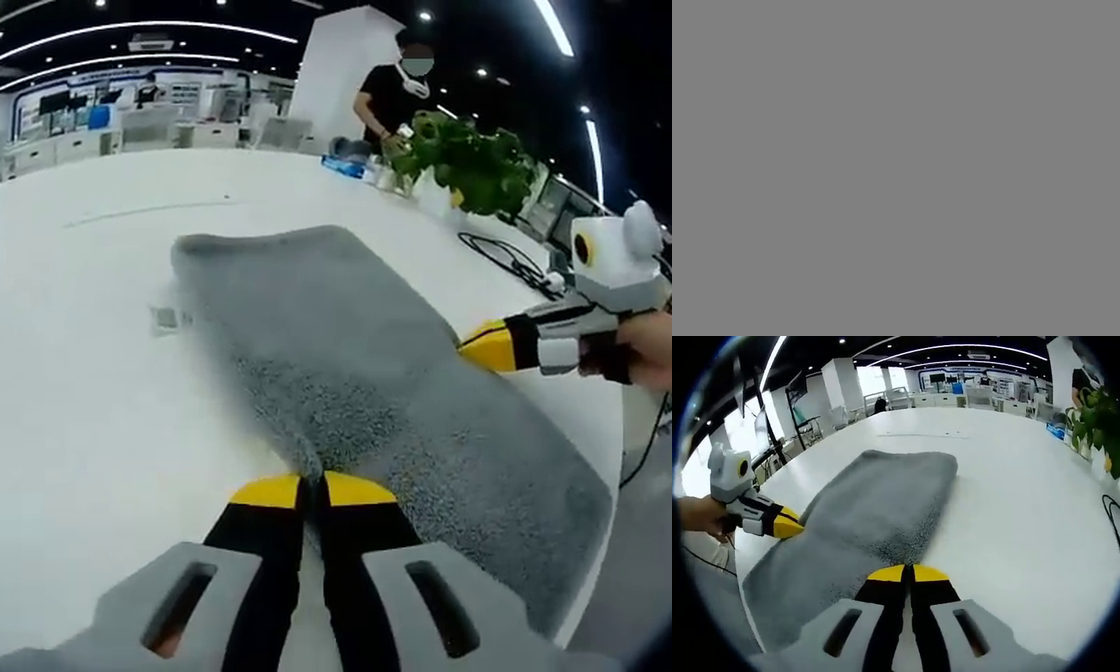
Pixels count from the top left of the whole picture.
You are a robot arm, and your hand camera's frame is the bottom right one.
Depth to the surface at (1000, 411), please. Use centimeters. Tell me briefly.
The depth of the surface at (1000, 411) is 171.6 centimeters.
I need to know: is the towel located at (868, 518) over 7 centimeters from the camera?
Yes.
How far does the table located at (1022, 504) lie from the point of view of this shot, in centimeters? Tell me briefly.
In this image, the depth of the table located at (1022, 504) is roughly 15.1 centimeters.
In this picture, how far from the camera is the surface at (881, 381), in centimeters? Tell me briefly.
Looking through the camera, the surface at (881, 381) is about 447.4 centimeters away.
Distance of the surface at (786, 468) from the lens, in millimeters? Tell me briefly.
The surface at (786, 468) lies at roughly 492 millimeters from the camera.
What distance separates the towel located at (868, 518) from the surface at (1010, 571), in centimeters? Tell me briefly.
The 3D distance between the towel located at (868, 518) and the surface at (1010, 571) comes to 15.6 centimeters.
